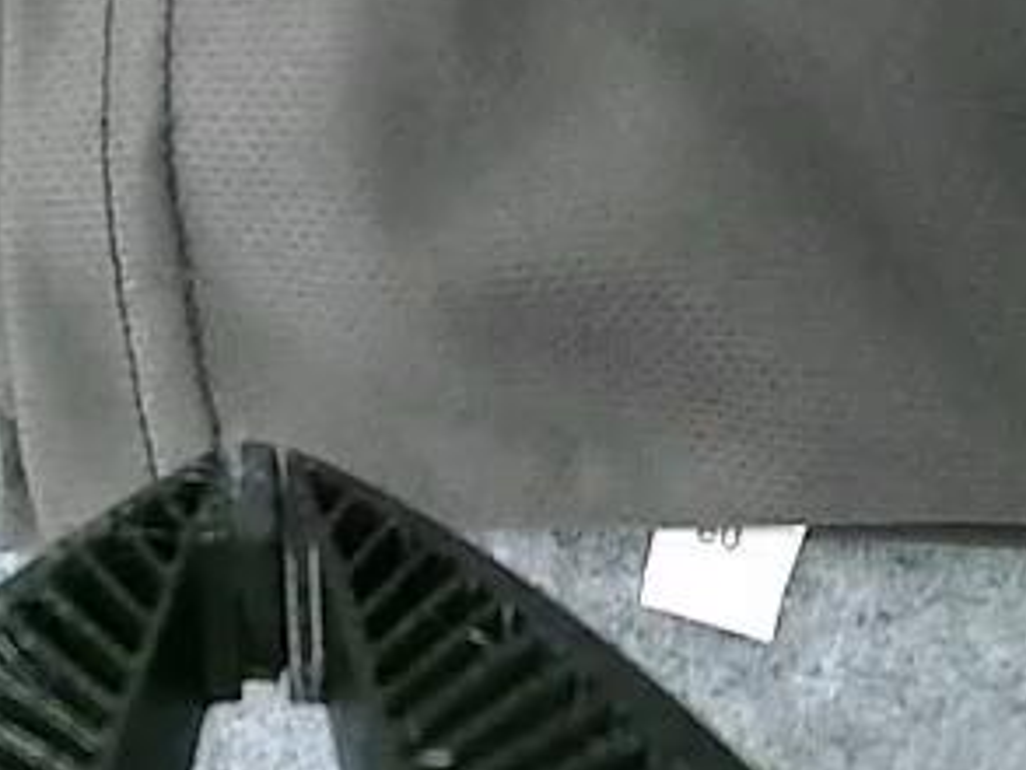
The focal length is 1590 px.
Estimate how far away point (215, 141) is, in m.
0.155
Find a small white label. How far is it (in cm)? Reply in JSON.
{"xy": [723, 579], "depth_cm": 16.9}
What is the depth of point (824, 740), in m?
0.171
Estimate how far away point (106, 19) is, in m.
0.158
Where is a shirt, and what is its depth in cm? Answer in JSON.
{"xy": [733, 8], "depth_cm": 15.7}
